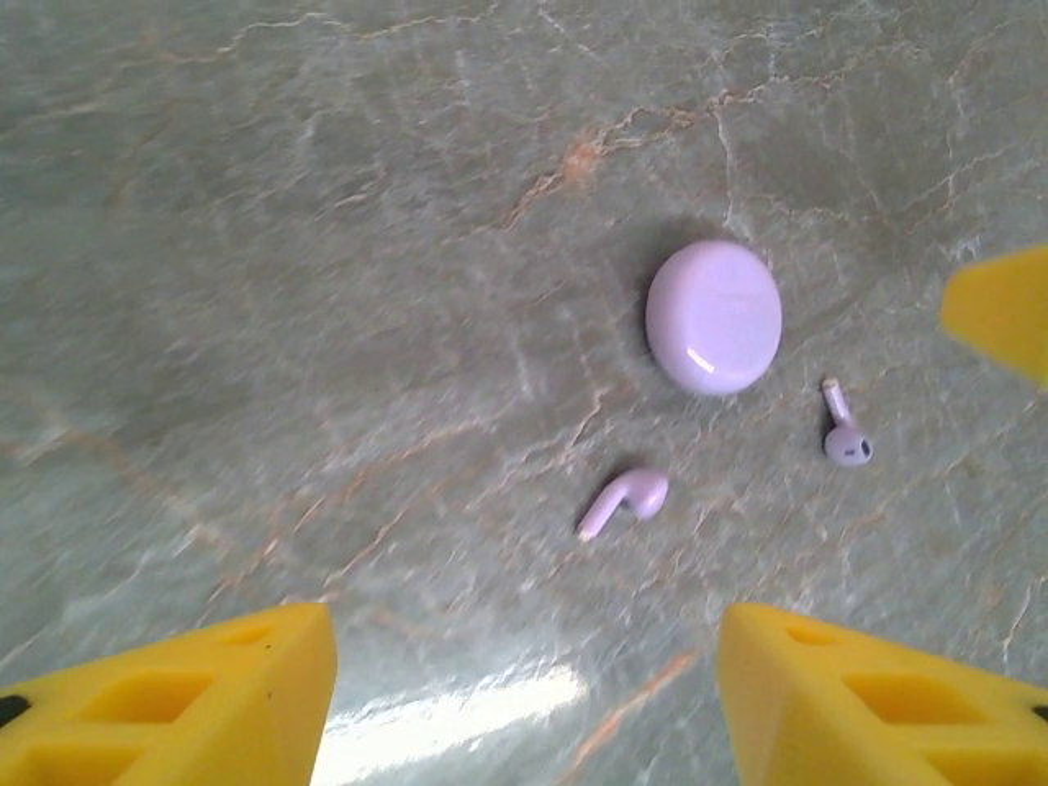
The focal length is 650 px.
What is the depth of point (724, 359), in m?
0.198
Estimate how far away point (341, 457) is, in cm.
16.6
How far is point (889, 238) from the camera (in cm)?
26.7
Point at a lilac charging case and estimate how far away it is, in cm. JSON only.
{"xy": [714, 303], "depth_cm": 19.6}
